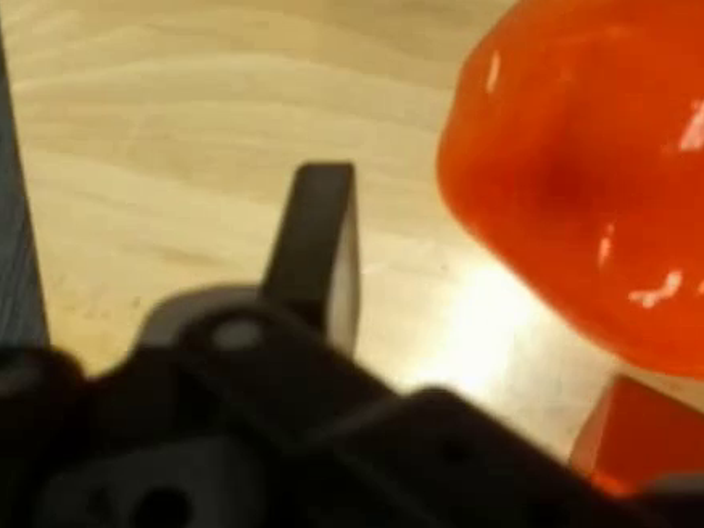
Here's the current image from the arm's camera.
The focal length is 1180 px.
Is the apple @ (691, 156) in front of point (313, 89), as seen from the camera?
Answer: Yes.
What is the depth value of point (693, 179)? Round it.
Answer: 17 cm.
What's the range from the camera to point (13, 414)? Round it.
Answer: 11 cm.
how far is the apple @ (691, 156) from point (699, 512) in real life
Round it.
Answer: 9 cm.
